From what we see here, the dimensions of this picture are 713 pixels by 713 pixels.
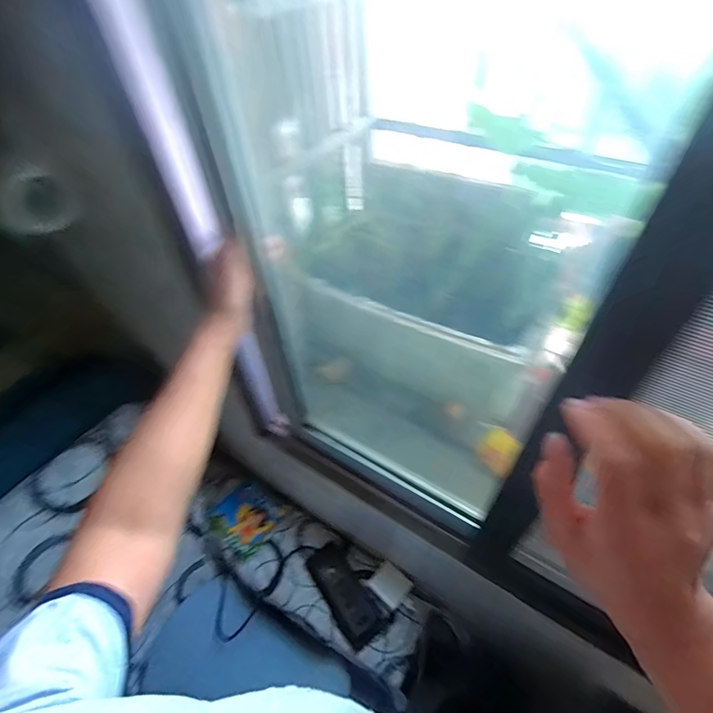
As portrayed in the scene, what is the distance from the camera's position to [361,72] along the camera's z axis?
84.9 centimetres

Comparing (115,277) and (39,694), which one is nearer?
(39,694)

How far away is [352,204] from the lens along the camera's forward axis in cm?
104.1

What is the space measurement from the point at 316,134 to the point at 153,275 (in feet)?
1.454

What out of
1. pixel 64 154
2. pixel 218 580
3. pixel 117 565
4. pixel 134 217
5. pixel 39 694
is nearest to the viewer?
pixel 39 694

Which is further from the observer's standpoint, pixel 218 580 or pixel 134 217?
pixel 218 580

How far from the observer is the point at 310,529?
88.1 centimetres

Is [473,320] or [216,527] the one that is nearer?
[473,320]

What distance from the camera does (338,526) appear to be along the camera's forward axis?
87.2cm

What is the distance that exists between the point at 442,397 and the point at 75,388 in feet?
2.239

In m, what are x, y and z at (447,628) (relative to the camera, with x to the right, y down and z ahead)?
(0.171, 0.508, 0.738)

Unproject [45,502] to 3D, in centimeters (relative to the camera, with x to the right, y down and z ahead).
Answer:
(-50.9, 24.0, 64.8)

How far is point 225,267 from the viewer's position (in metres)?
0.437

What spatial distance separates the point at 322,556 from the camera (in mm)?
813

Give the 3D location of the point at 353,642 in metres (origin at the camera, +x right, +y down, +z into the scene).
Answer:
(-0.005, 0.531, 0.732)

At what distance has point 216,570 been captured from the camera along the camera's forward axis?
856 mm

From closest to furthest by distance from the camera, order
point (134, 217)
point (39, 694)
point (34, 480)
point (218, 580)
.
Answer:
point (39, 694), point (134, 217), point (34, 480), point (218, 580)

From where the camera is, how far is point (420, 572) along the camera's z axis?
796 mm

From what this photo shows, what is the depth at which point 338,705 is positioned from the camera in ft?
0.882

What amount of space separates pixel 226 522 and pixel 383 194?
30.26 inches

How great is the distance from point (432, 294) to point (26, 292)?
651mm

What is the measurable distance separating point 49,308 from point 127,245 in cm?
18.6

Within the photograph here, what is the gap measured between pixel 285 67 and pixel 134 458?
26.66 inches
